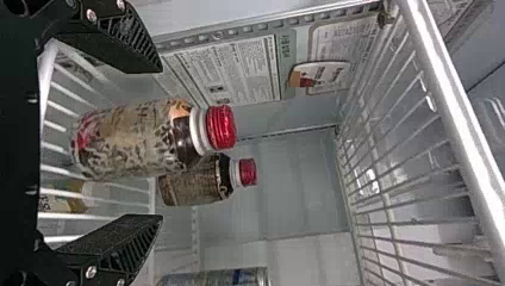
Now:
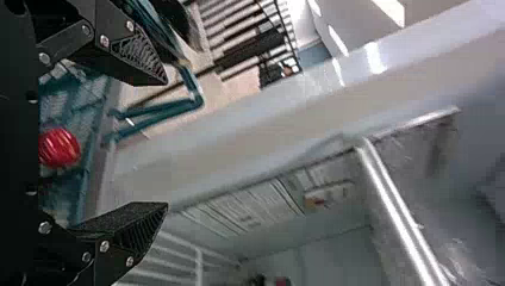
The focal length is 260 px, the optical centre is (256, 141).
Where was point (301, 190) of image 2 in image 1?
[293, 58]
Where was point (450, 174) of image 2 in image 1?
hidden
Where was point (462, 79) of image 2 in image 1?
out of view
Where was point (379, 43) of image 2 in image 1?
out of view
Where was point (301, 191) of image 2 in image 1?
[293, 59]
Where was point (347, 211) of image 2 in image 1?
[323, 103]
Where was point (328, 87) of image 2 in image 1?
out of view
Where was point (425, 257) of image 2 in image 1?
[467, 110]
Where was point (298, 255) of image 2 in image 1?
[256, 148]
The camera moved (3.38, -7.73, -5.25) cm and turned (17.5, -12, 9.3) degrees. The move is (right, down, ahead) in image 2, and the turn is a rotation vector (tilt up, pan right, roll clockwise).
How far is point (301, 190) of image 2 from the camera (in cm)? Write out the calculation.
Same point in image 1: (293, 58)
Lens distortion: small
With the camera's turn undone = (293, 58) rotated by (-17.5, 12, -9.3) degrees = (340, 129)
Disparity in y = 129 − 190 = -61 px
Pixels from centre = 129 − 141 = -12 px
Depth = (focal length × move down − pixels from centre × move ahead) / disparity = (260 × (-7.73) − (-12) × (-5.25)) / (-61) = (-2009.8 − 63) / (-61) = -2072.8 / (-61) = 34.0 cm
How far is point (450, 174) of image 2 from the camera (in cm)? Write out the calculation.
Same point in image 1: hidden, so can't triangulate
Depth ≈ 37.2 cm
